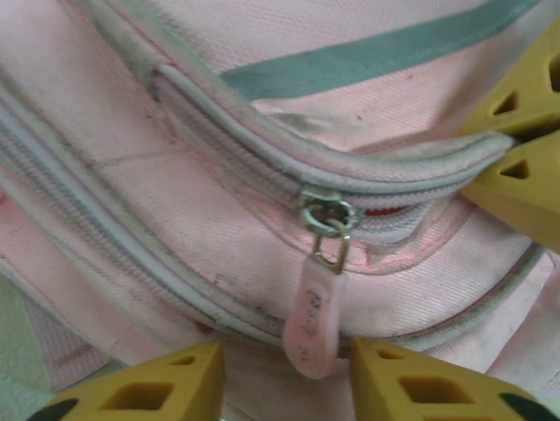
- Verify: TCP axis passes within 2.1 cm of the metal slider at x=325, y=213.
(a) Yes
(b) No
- (b) No
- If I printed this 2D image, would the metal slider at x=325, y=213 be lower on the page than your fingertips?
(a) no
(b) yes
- (a) no
